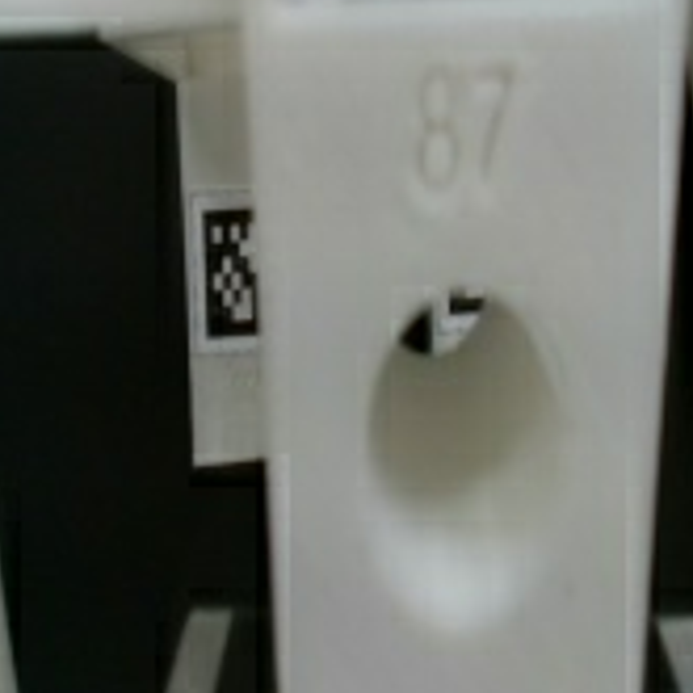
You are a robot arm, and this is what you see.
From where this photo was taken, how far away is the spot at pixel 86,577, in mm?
225 millimeters.
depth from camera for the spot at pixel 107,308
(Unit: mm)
221 millimeters.
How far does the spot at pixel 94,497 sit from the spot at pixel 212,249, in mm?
71 millimeters.
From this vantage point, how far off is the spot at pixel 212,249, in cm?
18.8 centimeters.
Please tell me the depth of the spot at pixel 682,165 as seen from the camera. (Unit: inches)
7.8 inches.
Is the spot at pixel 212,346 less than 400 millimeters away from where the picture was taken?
Yes.
